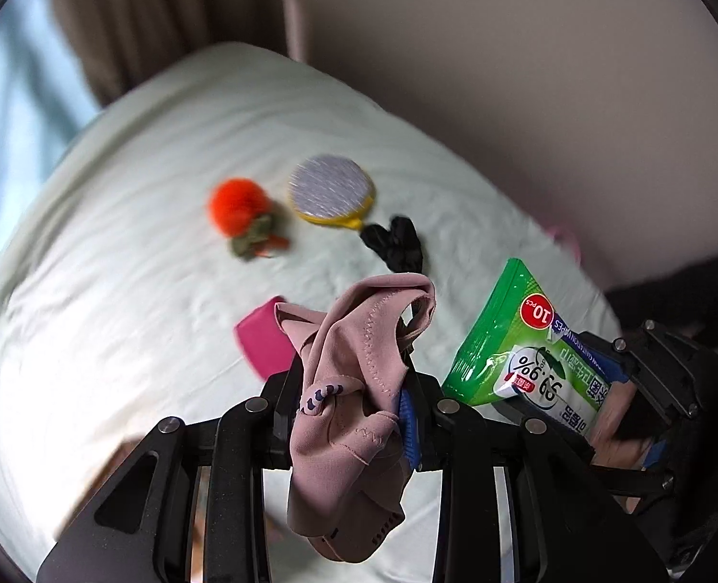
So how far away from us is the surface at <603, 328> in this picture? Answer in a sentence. I'd estimate 14.4 inches.
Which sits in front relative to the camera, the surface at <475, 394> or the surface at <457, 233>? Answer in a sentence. The nearer one is the surface at <475, 394>.
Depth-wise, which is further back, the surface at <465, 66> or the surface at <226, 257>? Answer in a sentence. It's the surface at <465, 66>.
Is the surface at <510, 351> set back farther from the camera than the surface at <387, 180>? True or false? False.
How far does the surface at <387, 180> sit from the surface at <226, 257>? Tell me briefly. About 9.2 inches.
